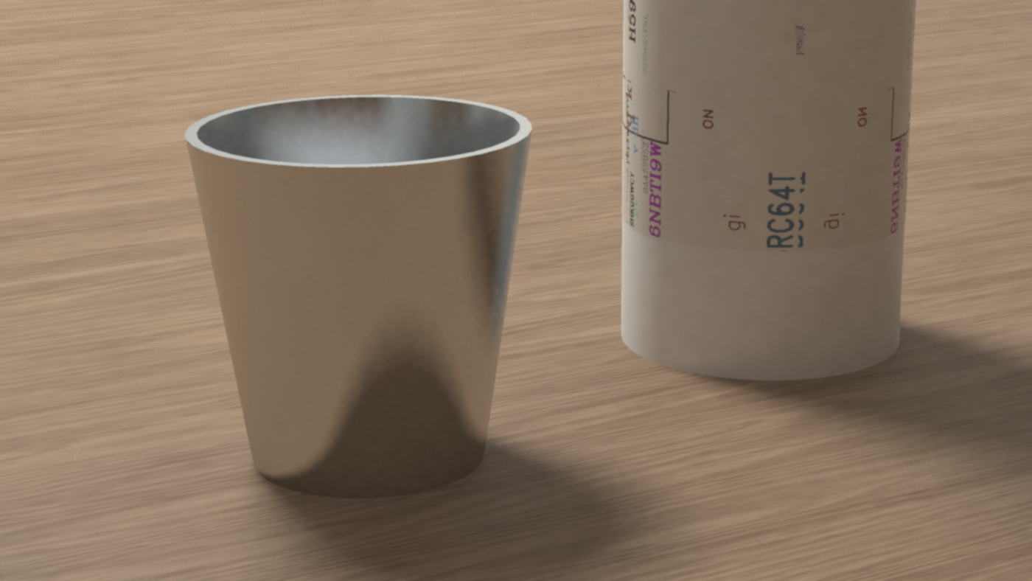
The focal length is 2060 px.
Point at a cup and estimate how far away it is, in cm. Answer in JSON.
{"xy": [363, 281], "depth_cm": 50.4}
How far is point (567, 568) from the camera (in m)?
0.49
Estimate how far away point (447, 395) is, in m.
0.53
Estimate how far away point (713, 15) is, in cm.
59.1
